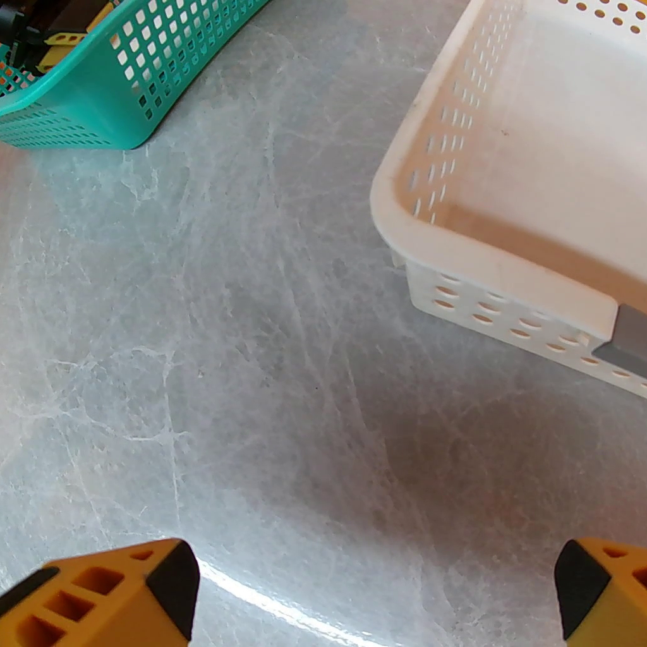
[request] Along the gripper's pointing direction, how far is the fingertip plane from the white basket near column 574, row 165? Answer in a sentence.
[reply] Along where the gripper points, the separation between its tips and the white basket is 14.8 centimeters.
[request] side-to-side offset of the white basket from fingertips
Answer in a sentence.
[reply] The side-to-side move that centers the gripper on the white basket is 10.5 centimeters to the right.
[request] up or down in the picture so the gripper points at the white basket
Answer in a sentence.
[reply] For the fingers to point right at the white basket, the wrist-cam view says move up.
